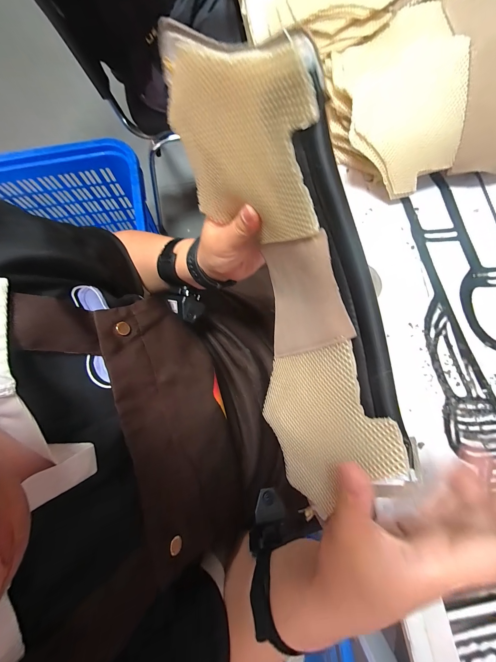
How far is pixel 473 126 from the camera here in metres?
0.297

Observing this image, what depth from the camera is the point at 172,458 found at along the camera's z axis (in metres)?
0.231

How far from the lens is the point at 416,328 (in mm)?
313

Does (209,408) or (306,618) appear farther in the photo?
(209,408)

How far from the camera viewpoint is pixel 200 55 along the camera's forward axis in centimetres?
14.9

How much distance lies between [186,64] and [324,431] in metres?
0.267

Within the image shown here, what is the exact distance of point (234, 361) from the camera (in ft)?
1.228

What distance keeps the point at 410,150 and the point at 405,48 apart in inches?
3.66

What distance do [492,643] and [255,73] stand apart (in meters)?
0.510

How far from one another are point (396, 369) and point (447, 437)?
89 millimetres

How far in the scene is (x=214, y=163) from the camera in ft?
0.633

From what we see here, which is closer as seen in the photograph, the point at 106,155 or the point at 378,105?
the point at 378,105

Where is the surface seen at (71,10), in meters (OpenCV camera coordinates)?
(-0.368, -0.667, 0.540)

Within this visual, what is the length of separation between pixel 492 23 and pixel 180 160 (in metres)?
1.416

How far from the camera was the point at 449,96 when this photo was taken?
11.04 inches

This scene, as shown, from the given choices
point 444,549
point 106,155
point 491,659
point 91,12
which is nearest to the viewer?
point 444,549

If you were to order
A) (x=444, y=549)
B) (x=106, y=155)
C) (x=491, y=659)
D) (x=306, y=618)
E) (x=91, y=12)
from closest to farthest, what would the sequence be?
(x=444, y=549) < (x=306, y=618) < (x=491, y=659) < (x=91, y=12) < (x=106, y=155)

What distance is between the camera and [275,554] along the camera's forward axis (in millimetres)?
236

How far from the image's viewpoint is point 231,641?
24.9 cm

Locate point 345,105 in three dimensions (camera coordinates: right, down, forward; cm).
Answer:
(11.4, -26.4, 30.3)

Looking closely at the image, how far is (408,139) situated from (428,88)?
4.6cm

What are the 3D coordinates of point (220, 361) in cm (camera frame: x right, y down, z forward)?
(-4.0, 4.3, 36.9)

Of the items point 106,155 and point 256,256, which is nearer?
point 256,256
